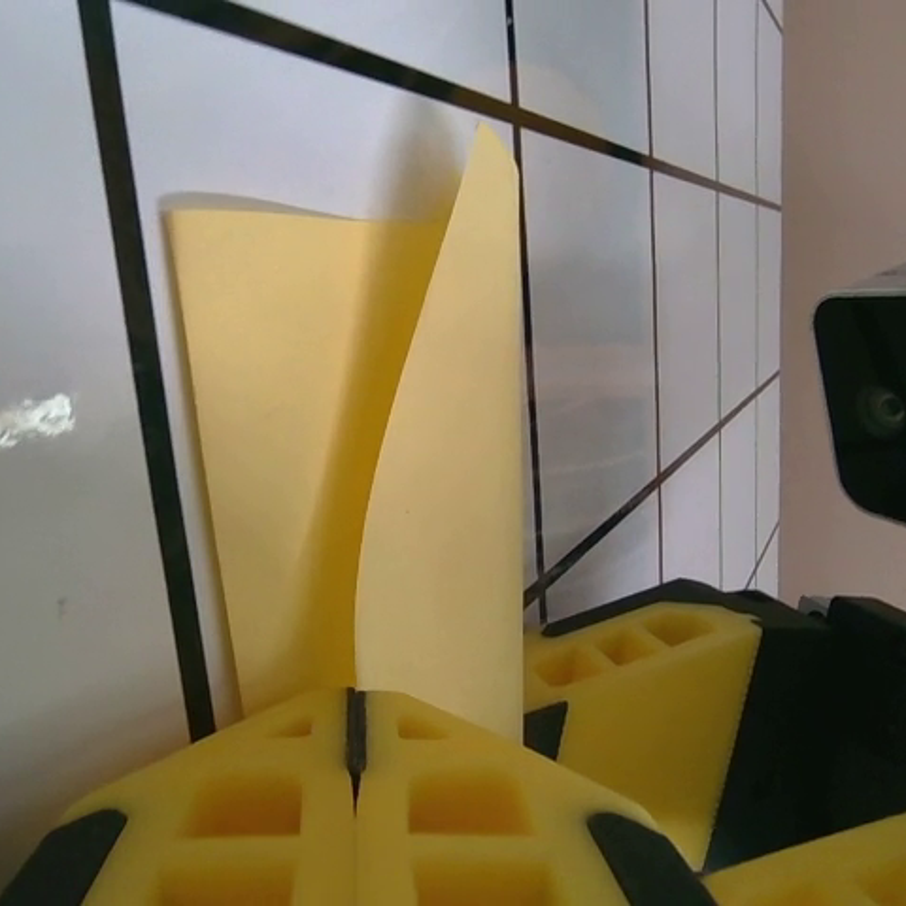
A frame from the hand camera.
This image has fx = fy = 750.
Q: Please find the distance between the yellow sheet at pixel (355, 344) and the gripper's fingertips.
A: 5.3 cm
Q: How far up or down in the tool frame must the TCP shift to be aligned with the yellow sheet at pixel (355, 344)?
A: up 3.9 cm
